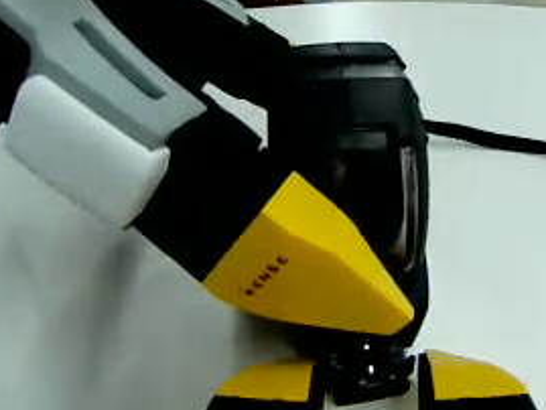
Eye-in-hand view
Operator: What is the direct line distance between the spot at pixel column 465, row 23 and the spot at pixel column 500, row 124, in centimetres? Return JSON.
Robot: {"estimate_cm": 20.8}
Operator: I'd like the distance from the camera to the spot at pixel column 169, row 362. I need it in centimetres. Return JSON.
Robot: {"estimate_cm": 14.6}
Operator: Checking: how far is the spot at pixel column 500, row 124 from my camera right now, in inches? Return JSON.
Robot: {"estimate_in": 9.1}
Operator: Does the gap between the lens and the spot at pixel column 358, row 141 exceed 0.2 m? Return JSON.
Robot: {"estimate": false}
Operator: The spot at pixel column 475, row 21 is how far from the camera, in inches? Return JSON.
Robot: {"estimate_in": 15.1}
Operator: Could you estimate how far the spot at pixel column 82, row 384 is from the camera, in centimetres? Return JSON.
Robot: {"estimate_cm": 14.0}
